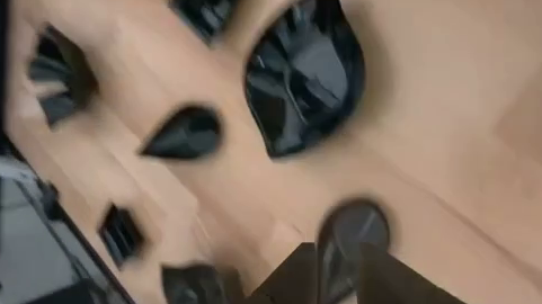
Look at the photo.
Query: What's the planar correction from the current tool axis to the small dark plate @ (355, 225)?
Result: The gripper should go 0.024m right and 0.049m down.
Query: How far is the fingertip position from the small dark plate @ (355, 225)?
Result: Looks like 0.137m.
